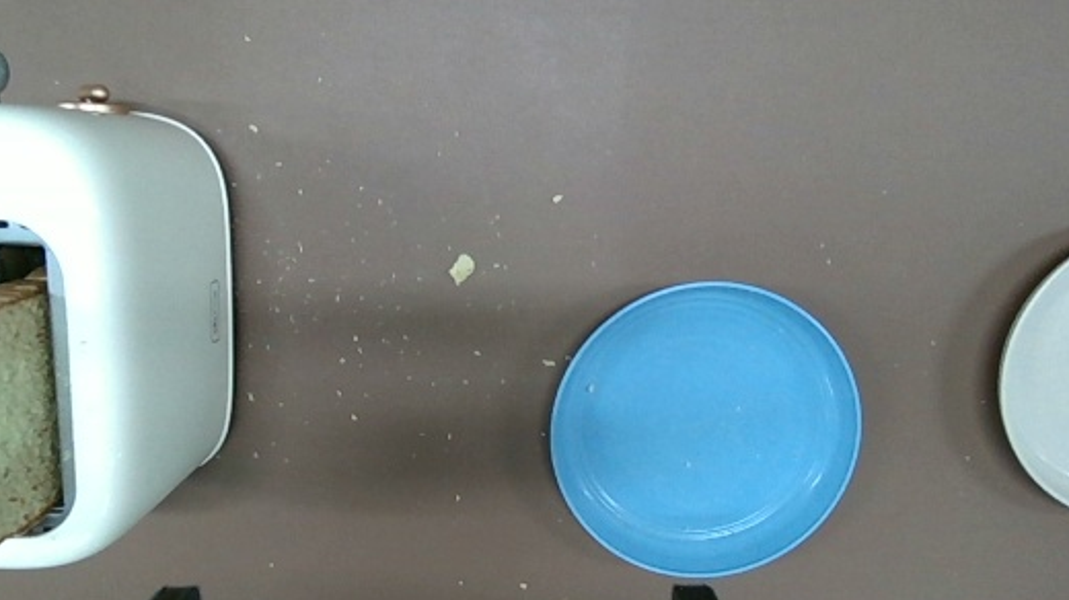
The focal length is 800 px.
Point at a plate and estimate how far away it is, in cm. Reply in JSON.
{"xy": [710, 411], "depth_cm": 52.6}
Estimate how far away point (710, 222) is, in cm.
50.9
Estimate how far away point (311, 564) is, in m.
0.555
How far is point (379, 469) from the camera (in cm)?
54.2
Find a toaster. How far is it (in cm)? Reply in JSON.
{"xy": [93, 190], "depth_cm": 35.5}
